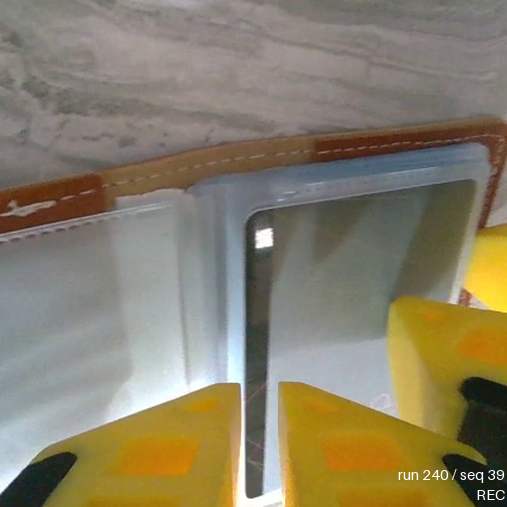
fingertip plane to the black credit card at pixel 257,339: 1.2 cm
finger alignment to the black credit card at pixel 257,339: left: 0.1 cm and up: 0.8 cm
